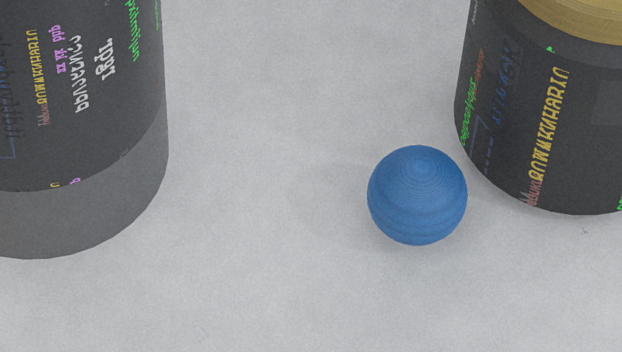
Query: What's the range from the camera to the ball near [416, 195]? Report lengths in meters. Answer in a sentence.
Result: The estimated depth of the ball near [416, 195] from the camera is 0.57 meters.
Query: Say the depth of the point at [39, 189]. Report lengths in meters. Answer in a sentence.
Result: Seen from the camera, the point at [39, 189] lies at a depth of 0.56 meters.
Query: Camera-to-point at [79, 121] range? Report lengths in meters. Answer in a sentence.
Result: From where the picture was taken, the point at [79, 121] is about 0.54 meters away.
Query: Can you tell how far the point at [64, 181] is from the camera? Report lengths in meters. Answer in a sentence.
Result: The camera sees the point at [64, 181] at a depth of 0.56 meters.
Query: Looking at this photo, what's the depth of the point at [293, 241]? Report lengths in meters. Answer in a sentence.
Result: The point at [293, 241] sits 0.60 meters from the camera.
